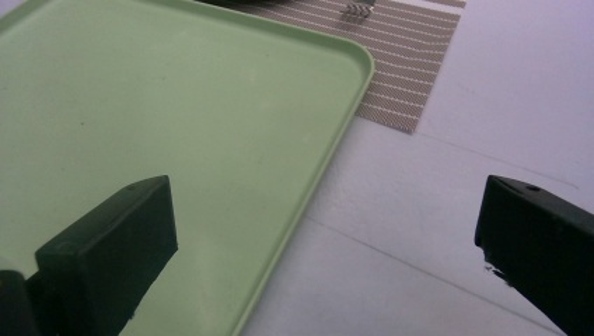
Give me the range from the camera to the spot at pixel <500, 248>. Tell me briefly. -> Somewhere near 3.3 in.
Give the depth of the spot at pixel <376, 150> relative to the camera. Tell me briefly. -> Roughly 8.3 in from the viewpoint.
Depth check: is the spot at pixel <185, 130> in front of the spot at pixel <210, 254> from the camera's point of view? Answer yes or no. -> No
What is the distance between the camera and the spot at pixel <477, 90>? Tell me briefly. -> Maybe 9.2 in.
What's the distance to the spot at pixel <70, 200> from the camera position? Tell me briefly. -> 8.2 in from the camera.
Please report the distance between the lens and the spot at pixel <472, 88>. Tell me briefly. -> Estimated at 9.2 in.
